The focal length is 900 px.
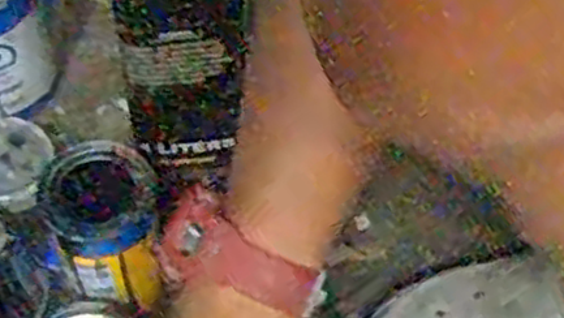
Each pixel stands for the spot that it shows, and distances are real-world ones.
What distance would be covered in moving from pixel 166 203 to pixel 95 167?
5.1 centimetres

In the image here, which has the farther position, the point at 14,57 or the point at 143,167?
the point at 14,57

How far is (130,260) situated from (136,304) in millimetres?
29

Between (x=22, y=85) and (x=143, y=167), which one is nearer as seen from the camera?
(x=143, y=167)

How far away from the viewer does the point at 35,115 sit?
28.83 inches

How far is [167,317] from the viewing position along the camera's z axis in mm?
578

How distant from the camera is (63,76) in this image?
729 millimetres

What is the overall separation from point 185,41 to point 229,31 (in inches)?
1.06

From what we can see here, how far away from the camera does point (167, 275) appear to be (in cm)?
58.1

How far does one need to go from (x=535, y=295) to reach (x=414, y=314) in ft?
0.258

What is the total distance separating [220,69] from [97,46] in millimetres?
221

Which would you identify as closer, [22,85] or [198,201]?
[198,201]

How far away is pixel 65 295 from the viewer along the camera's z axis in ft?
1.871

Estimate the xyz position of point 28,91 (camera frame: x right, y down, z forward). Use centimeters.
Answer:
(-20.8, -5.5, 72.1)

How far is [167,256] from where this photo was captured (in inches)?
22.80

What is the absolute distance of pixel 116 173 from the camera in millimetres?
573

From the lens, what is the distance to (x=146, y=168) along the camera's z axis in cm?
57.4

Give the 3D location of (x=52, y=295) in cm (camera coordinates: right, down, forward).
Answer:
(-14.8, 8.8, 56.8)

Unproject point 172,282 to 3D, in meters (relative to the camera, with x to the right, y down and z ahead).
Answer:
(-0.071, 0.080, 0.581)

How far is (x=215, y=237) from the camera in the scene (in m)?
0.579
